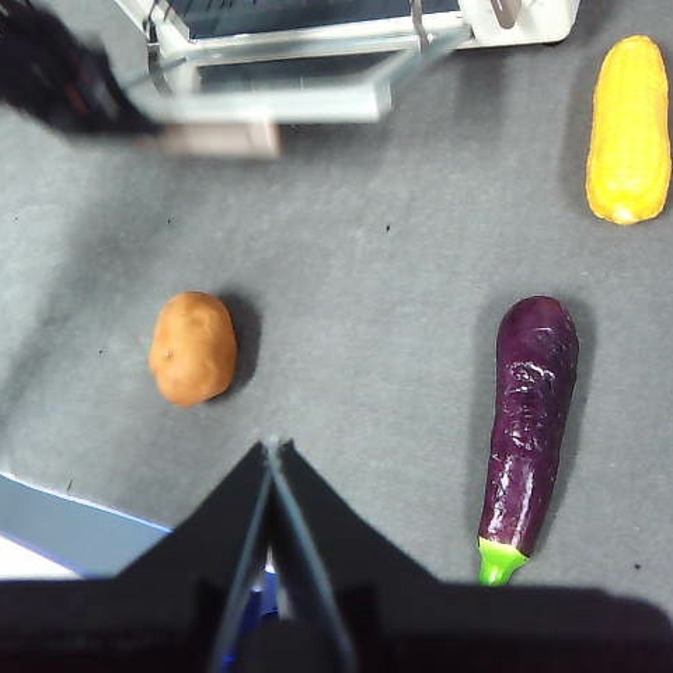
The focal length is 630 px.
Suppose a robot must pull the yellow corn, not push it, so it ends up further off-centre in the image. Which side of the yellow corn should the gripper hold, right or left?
Right
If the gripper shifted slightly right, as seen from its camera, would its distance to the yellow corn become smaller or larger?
Smaller
